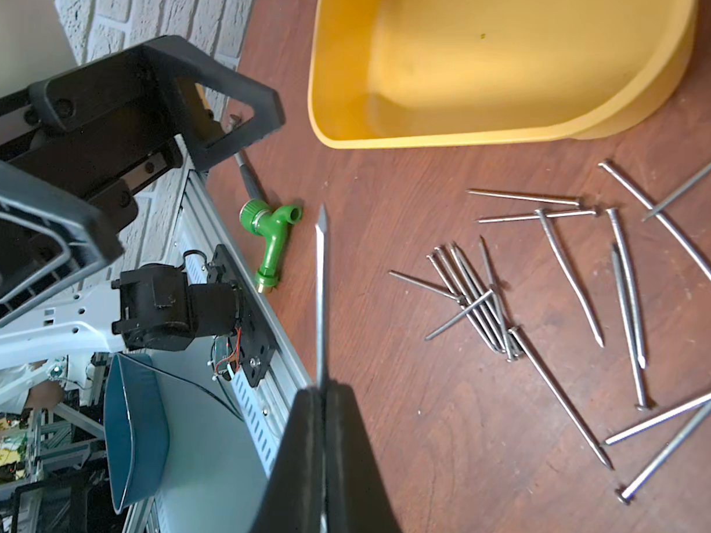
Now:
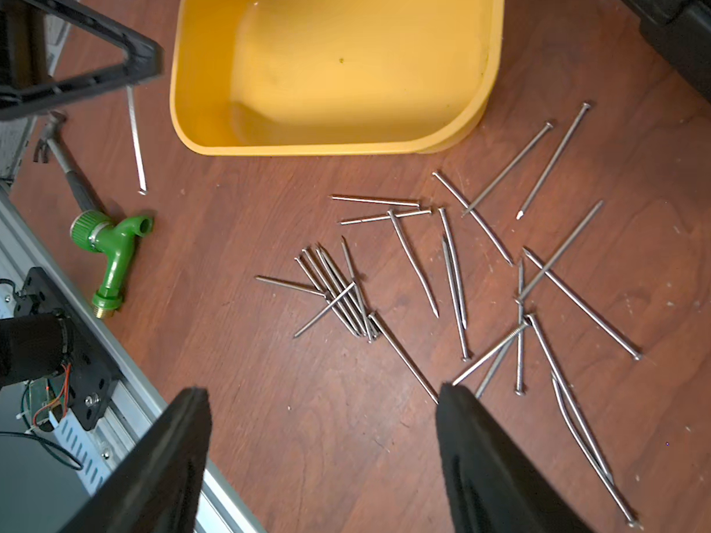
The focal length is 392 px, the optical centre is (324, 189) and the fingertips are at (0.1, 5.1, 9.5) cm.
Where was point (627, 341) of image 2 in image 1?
out of view
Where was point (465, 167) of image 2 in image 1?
[650, 155]
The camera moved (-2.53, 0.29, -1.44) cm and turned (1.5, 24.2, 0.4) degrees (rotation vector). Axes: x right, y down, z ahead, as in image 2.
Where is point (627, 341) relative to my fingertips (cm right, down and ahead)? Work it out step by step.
In image 1: out of view, so can't triangulate
Estimated depth: about 21.1 cm
Right of the camera: about 16.4 cm
Down from the camera: about 7.7 cm
Offset = (right, down, depth) - fingertips = (16.4, 7.7, 21.1) - (0.1, 5.1, 9.5) = (16.3, 2.6, 11.6) cm
Would the fingertips close on that exact spot? no
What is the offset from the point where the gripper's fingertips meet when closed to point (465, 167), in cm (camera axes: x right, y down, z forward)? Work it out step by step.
In image 1: (650, 155)
Lens distortion: small
Corrected for the turn = (650, 155) rotated by (-1.5, -24.2, -0.4) degrees = (433, 170)
Disparity in x = 433 - 465 = -32 px
Pixels from centre = 433 - 324 = 109 px
Depth = (focal length * move right - pixels from centre * move ahead) / disparity = (392 * (-2.53) - 109 * (-1.44)) / (-32) = (-991.76 - (-156.96)) / (-32) = -834.8 / (-32) = 26.1 cm
Right of the camera = (x - centre x) * depth / focal length = (465 - 324) * 26.1 / 392 = 9.4 cm
Down from the camera = (y - centre y) * depth / focal length = (167 - 189) * 26.1 / 392 = -1.5 cm
Offset = (right, down, depth) - fingertips = (9.4, -1.5, 26.1) - (0.1, 5.1, 9.5) = (9.3, -6.6, 16.6) cm
Would the fingertips close on that exact spot? no
